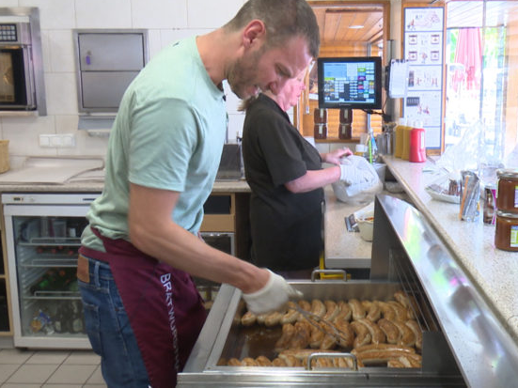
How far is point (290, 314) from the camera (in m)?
1.598
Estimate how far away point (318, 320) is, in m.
1.535
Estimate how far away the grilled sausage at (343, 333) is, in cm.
150.5
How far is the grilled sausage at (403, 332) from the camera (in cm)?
146.2
